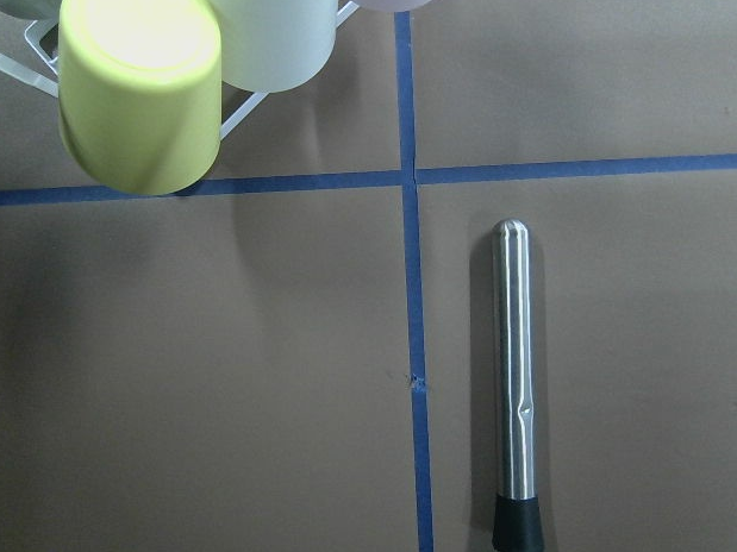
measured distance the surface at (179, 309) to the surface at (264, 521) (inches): 5.9
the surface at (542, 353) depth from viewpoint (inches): 14.1
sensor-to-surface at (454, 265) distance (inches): 14.0
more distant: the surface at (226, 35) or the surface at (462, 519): surface at (462, 519)
